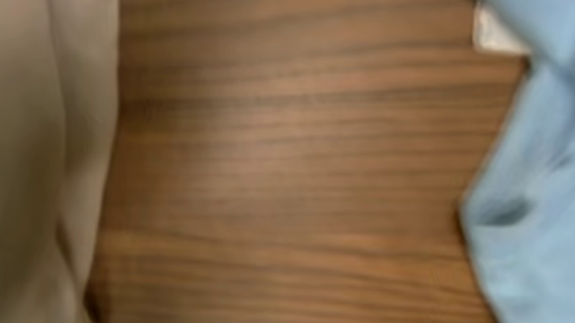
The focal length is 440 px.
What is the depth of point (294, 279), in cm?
19.5
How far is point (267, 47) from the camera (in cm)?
17.4
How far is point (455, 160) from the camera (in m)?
0.196
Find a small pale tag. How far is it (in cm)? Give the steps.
Position in the image: (497, 41)
Edge pixels: (480, 51), (506, 26)
Span in pixels = √((506 − 480)² + (51 − 26)²) = 36 px
Physical span ≈ 1.6 cm
Depth = focal length × physical span / span in pixels = 440 × 1.6 / 36 = 19.6 cm
